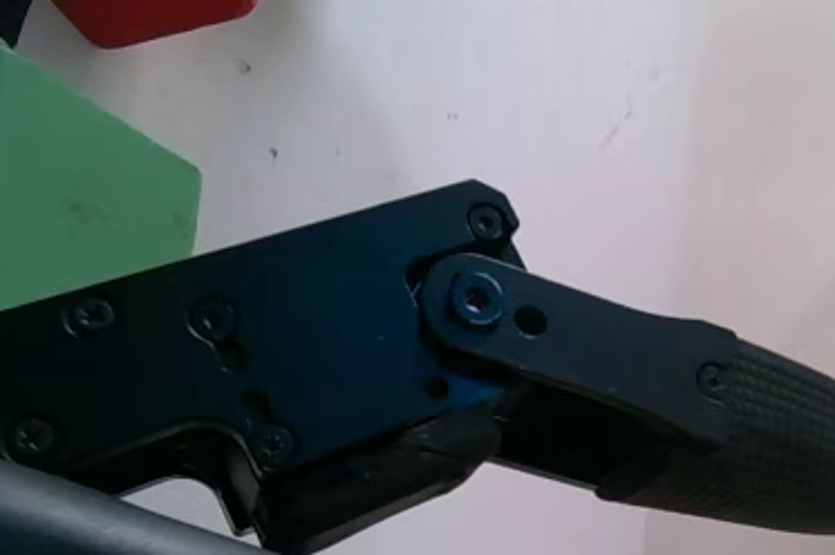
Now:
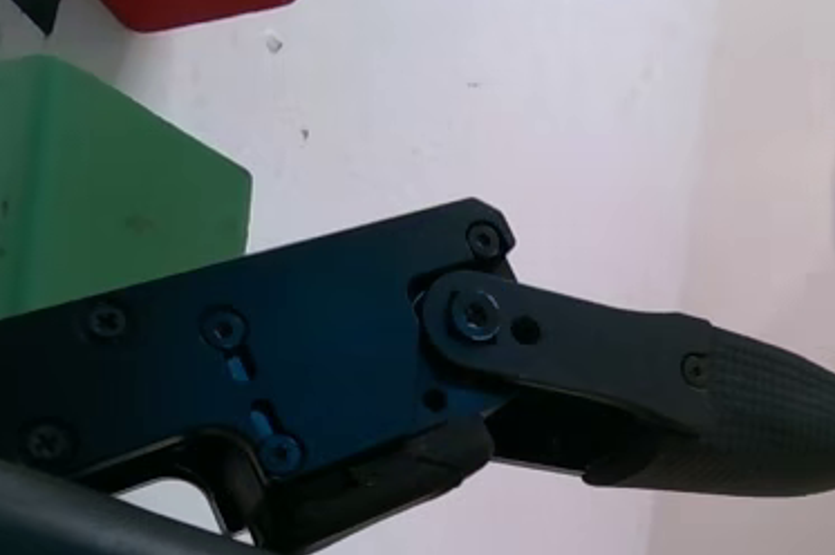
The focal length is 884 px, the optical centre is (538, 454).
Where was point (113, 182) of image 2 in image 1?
[56, 170]
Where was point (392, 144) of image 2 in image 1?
[366, 169]
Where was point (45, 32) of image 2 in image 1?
[10, 45]
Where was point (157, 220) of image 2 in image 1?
[102, 210]
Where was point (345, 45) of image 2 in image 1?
[318, 72]
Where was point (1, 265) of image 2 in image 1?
out of view
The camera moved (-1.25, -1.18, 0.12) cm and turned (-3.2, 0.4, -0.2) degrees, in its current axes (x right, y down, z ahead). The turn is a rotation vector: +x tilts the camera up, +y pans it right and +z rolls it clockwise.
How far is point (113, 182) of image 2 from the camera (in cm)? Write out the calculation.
Same point in image 1: (56, 170)
Lens distortion: small
Without the rotation = (56, 170) rotated by (3.2, -0.4, 0.2) degrees = (39, 111)
Shift in x = 39 - 113 = -74 px
Pixels from centre = 39 - 538 = -499 px
Depth = (focal length · move right - pixels from centre · move ahead) / shift = (884 · (-1.25) - (-499) · 0.12) / (-74) = (-1105 - (-59.88)) / (-74) = -1045.12 / (-74) = 14.1 cm
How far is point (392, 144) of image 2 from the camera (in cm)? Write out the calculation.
Same point in image 1: (366, 169)
Lens distortion: small
Without the rotation = (366, 169) rotated by (3.2, -0.4, 0.2) degrees = (357, 112)
Shift in x = 357 - 392 = -35 px
Pixels from centre = 357 - 538 = -181 px
Depth = (focal length · move right - pixels from centre · move ahead) / shift = (884 · (-1.25) - (-181) · 0.12) / (-35) = (-1105 - (-21.72)) / (-35) = -1083.28 / (-35) = 31.0 cm
